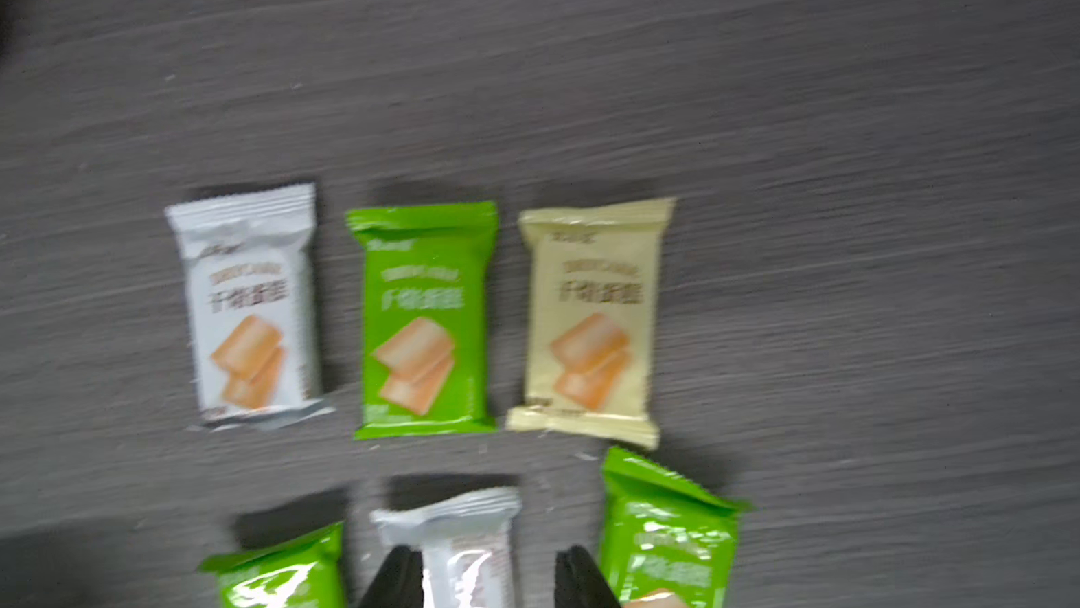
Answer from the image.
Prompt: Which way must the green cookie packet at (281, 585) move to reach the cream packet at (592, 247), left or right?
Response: right

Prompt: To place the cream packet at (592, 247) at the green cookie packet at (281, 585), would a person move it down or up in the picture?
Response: down

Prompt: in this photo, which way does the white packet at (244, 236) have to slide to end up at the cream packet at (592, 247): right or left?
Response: right

